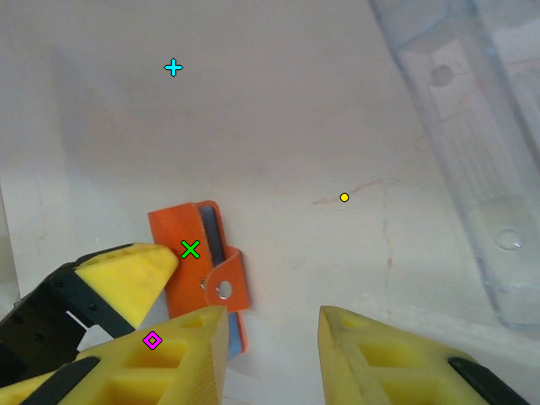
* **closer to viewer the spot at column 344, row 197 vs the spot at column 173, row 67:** the spot at column 344, row 197
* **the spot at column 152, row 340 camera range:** 7 centimetres
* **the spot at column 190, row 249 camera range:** 21 centimetres
